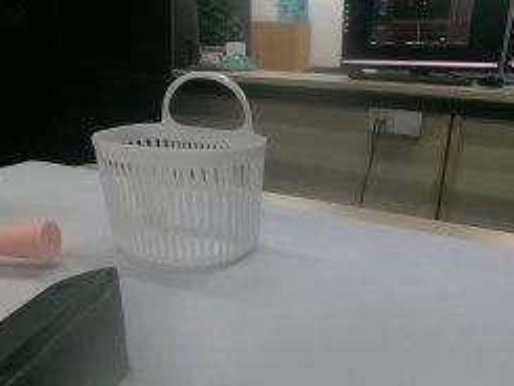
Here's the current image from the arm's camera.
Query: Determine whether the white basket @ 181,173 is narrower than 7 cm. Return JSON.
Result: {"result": false}
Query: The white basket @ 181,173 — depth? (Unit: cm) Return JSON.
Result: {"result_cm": 32.0}
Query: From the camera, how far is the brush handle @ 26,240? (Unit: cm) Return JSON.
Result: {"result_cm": 33.0}
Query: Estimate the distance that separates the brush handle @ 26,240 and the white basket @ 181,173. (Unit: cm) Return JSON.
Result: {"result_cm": 12.5}
